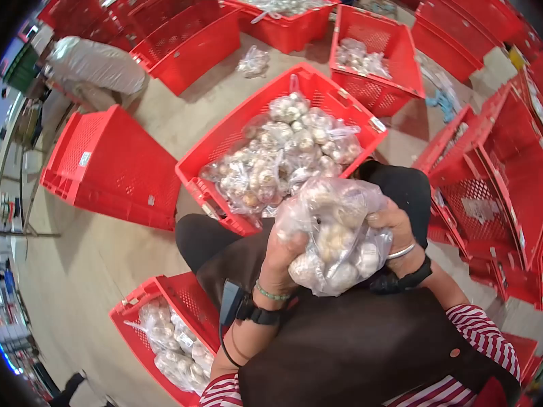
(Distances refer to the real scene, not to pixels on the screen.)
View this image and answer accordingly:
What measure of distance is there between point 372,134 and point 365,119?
59 millimetres

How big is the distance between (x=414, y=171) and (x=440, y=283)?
0.34m

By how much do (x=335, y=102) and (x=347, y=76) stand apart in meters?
0.18

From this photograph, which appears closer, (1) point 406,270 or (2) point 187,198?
(1) point 406,270

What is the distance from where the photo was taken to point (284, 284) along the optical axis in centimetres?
27.8

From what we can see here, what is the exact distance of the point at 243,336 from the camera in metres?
0.28

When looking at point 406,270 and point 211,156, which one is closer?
point 406,270

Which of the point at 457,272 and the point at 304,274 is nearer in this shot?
the point at 304,274

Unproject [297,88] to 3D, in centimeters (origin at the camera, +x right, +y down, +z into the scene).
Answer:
(9.4, -44.8, 72.1)

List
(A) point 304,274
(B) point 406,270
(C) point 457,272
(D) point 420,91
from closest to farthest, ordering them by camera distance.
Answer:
(A) point 304,274, (B) point 406,270, (D) point 420,91, (C) point 457,272

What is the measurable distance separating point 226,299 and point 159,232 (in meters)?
0.79

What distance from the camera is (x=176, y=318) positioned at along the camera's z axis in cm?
66.8

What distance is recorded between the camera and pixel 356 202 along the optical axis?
0.23 m

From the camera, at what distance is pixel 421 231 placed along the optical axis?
418 mm

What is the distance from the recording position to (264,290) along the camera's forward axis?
0.914 ft

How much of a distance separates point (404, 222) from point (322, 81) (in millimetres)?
625

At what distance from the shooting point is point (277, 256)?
0.25 metres

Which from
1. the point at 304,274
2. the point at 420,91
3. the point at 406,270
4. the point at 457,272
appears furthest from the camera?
the point at 457,272

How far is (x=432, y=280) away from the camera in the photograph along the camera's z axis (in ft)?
0.79

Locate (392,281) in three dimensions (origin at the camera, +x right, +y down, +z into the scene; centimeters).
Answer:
(19.3, 12.7, 27.7)

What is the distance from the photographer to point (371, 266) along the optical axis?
247 mm

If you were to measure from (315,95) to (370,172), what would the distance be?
43.5cm

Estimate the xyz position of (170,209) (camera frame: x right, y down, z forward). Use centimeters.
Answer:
(-45.2, 2.7, 85.5)
